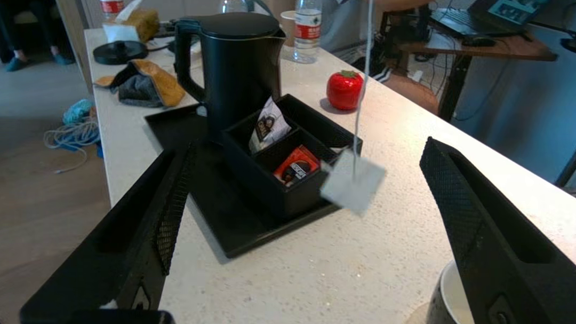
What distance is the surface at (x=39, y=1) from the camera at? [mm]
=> I'd say 2874 millimeters.
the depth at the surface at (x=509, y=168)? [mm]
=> Roughly 542 millimeters from the viewpoint.
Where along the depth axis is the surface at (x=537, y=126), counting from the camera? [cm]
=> Maybe 147.9 centimeters.
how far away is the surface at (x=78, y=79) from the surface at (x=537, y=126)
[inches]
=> Around 123.5 inches, point to point.
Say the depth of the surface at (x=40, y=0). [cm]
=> I'd estimate 291.3 centimeters.
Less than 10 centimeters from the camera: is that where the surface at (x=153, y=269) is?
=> Yes.
